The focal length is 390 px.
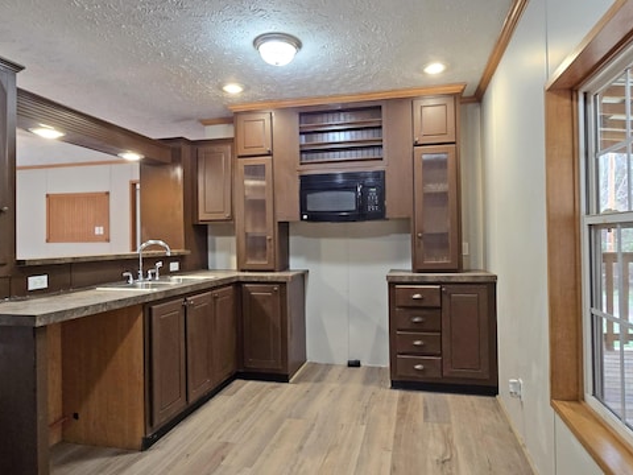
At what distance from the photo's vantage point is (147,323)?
2.32 metres

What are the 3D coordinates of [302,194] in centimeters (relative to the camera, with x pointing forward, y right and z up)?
(349, -12, 38)

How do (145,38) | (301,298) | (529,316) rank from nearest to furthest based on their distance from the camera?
(529,316)
(145,38)
(301,298)

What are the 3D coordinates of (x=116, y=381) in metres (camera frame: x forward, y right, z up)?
(2.33, -1.17, -0.85)

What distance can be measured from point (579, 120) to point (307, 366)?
2.99 meters

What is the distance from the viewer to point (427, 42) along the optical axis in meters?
2.44

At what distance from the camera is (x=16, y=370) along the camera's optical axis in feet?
5.76

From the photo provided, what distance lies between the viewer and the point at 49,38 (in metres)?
2.38

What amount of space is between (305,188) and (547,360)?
7.65 ft

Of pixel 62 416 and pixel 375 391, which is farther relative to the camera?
pixel 375 391

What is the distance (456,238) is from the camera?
3168 millimetres

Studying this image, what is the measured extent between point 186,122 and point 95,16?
197 centimetres

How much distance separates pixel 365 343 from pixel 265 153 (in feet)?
6.59

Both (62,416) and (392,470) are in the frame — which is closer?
(392,470)

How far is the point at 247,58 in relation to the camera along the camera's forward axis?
266 cm

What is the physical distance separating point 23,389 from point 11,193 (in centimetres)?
106

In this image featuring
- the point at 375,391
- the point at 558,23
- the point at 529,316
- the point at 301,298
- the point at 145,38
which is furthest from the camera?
the point at 301,298

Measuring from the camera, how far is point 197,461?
2.17 metres

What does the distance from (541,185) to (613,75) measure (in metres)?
0.50

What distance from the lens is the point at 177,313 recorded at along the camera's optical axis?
2.60 m

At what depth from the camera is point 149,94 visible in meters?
3.31

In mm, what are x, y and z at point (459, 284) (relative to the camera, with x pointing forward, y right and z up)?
(2990, 1110, -362)

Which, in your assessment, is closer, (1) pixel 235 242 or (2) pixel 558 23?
(2) pixel 558 23
